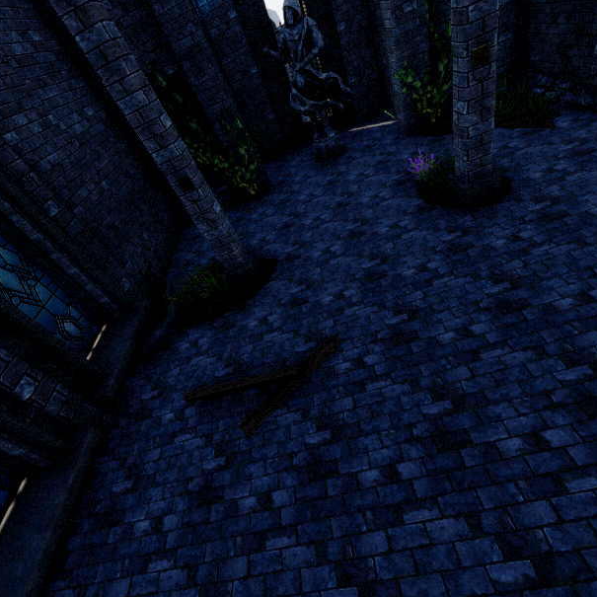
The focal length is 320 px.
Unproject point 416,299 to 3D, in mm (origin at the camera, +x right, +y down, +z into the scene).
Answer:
(1884, 16, 5065)

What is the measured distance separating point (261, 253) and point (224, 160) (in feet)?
12.8

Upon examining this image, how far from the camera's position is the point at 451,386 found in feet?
12.9

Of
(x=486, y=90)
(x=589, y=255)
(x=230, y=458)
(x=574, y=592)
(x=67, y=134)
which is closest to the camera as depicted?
(x=574, y=592)

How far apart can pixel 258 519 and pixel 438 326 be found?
3.42m

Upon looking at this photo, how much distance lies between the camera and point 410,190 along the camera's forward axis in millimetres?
7372

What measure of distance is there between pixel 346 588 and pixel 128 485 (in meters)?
3.29

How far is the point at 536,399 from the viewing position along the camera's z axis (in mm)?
3513

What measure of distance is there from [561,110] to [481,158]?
3985 millimetres

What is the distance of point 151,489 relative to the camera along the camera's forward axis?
14.3 ft

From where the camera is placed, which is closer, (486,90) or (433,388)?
(433,388)

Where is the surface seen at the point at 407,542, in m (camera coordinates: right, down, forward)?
(1.04, 2.33, 3.04)

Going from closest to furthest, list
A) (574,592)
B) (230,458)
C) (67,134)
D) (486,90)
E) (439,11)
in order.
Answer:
(574,592) → (230,458) → (486,90) → (67,134) → (439,11)

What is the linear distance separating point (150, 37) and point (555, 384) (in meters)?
10.7

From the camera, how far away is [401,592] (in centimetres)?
282

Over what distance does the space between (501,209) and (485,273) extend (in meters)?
1.73

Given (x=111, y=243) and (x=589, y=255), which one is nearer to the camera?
(x=589, y=255)

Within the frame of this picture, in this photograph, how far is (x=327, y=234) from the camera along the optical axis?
289 inches

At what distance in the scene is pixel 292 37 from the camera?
853cm

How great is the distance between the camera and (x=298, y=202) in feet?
29.6

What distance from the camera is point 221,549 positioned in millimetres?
3538

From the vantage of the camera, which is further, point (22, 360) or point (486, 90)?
point (486, 90)

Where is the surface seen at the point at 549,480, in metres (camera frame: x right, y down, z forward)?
(2.35, 1.70, 3.01)
